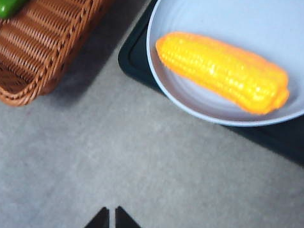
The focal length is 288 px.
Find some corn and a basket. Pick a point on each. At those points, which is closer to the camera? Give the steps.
Corn: pixel (224, 69), depth ≈ 26.3 cm
Basket: pixel (28, 47), depth ≈ 39.3 cm
Depths: 26.3 < 39.3
Answer: corn
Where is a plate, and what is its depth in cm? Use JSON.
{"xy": [188, 24], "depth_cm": 32.9}
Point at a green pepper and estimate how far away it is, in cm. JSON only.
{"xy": [6, 2], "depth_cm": 38.1}
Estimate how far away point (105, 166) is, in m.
0.329
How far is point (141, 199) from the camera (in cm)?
30.7
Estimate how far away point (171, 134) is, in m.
0.313
